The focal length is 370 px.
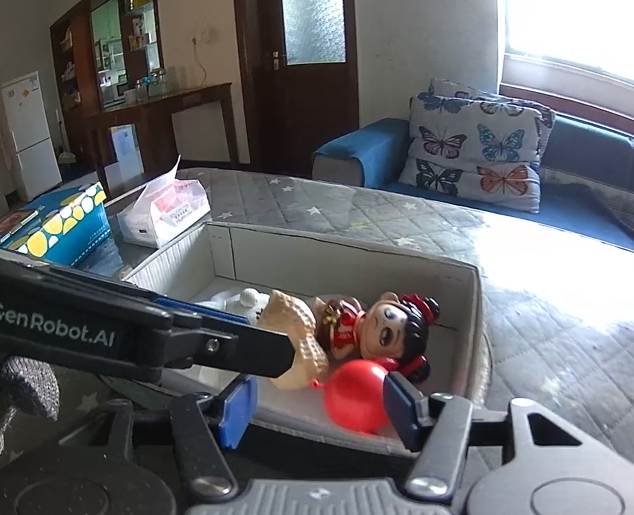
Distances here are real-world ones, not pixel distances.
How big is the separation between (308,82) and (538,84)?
4.920ft

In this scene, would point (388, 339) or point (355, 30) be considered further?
point (355, 30)

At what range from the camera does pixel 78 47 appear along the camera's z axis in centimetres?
310.8

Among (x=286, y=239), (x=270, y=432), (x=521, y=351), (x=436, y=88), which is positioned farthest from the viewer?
(x=436, y=88)

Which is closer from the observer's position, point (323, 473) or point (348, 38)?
point (323, 473)

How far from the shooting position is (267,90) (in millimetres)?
2454

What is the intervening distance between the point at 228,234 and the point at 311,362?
18.6cm

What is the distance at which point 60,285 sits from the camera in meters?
0.07

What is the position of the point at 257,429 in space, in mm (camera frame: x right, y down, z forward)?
(-32, 89, 176)

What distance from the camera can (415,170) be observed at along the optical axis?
1522 millimetres

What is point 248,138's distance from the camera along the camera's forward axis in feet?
8.25

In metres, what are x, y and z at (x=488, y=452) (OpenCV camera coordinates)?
(0.120, 0.133, 0.211)

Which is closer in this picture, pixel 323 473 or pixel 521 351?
pixel 323 473

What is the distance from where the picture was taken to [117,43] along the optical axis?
10.998ft

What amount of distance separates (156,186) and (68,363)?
1.530 feet

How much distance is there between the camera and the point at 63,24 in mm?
2964

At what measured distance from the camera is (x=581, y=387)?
0.797 feet

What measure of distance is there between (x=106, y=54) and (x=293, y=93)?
2992mm

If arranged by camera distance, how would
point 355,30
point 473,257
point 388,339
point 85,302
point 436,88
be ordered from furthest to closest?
point 355,30 → point 436,88 → point 473,257 → point 388,339 → point 85,302

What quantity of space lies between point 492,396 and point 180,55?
299.4 centimetres

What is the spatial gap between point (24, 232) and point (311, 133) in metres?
2.20

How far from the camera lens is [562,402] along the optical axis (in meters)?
0.23

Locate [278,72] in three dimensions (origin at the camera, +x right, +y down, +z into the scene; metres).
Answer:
(-0.271, -1.302, 2.347)
